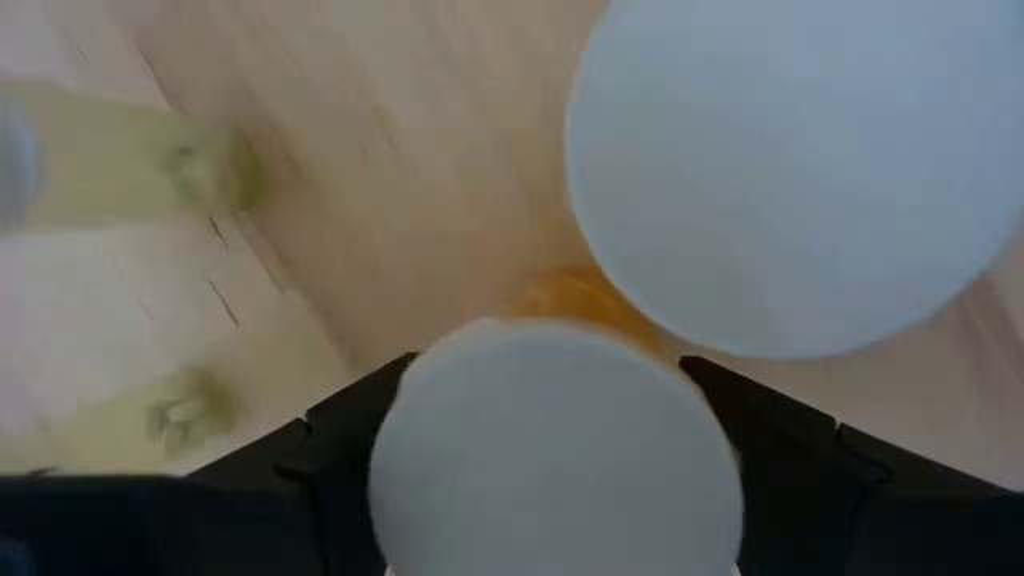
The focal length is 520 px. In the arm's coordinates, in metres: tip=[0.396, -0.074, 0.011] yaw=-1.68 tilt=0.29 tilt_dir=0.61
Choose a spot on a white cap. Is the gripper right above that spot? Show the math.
White cap: pixel (552, 464)
Going straight down, the gripper lands at: (563, 383)
Gap right in the picture ~ 0.004 m
Gap up in the picture ~ 0.003 m
Picture right, in the arm's axes = (cos(yaw), sin(yaw)) = (cos(-1.68), sin(-1.68)) = (-0.109, -0.994)
Picture up, in the arm's axes = (-sin(yaw), cos(yaw)) = (0.994, -0.109)
Move = gap right * picture right + gap up * picture up = 0.004 * (-0.109, -0.994) + 0.003 * (0.994, -0.109) = (0.003, -0.004) m
Goal = tip + move = (0.396, -0.074) + (0.003, -0.004) = (0.399, -0.078) m
Length of the move = sqrt(0.003**2 + (-0.004)**2) = 0.005 m
Lined up (within 0.02 m)? 0.005 < 0.02, so yes
